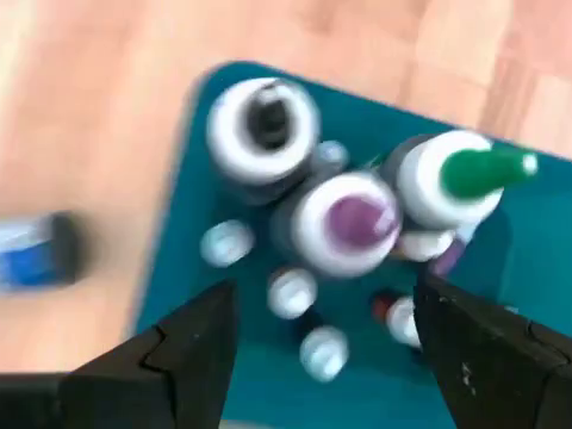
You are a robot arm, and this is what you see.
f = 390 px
Question: which of the spot at pixel (2, 330) and the spot at pixel (252, 97) does the camera see from farther away
Answer: the spot at pixel (2, 330)

Question: Please compute the straight-line distance between the spot at pixel (89, 147) and the spot at pixel (252, 97).
Answer: 97mm

Question: How far is the spot at pixel (398, 408) from the spot at pixel (410, 390)?
Answer: 11mm

